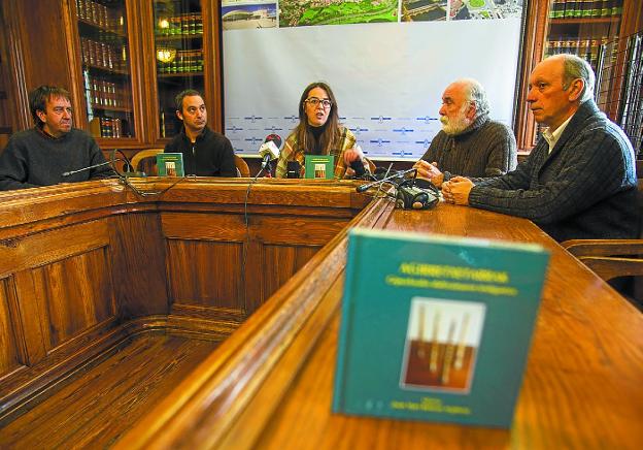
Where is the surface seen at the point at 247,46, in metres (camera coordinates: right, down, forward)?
(-0.64, -1.54, 3.56)

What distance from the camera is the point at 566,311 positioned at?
57 cm

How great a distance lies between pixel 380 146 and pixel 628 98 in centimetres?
168

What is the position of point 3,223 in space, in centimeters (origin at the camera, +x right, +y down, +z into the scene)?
(-98, 0, 126)

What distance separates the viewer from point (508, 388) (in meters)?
0.33

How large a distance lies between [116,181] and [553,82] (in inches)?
70.6

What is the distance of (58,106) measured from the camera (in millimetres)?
2229

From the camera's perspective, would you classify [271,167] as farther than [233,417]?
Yes

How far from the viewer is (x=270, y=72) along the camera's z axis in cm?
357

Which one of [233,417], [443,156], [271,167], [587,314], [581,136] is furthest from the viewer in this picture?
[271,167]

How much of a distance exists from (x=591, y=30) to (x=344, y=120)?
6.22 ft

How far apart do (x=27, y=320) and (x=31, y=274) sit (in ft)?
0.50

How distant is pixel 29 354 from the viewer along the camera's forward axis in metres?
1.37

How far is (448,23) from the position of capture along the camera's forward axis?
3.11 m

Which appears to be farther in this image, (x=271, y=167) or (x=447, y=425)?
(x=271, y=167)

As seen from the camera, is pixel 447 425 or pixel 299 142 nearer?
pixel 447 425

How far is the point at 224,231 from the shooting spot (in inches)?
71.1

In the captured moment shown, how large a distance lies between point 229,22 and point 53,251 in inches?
110

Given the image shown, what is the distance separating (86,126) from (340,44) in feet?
6.75

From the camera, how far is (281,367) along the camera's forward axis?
413mm

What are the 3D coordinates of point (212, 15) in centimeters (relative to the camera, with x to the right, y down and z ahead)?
(-91, -175, 344)

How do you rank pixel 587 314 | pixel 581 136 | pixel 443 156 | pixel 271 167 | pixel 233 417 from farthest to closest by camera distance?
pixel 271 167
pixel 443 156
pixel 581 136
pixel 587 314
pixel 233 417

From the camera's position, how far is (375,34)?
10.7 feet
